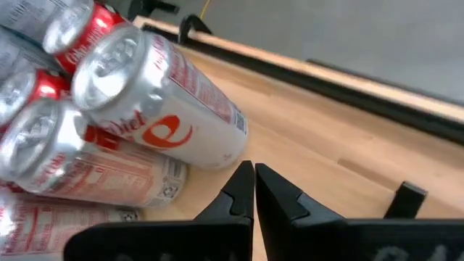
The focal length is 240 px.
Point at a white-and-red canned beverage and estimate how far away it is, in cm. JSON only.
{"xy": [148, 98], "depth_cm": 12.6}
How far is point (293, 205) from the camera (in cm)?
6.6
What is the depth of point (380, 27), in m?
1.24
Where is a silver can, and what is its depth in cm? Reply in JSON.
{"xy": [40, 220], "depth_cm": 15.4}
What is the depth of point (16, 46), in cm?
19.6
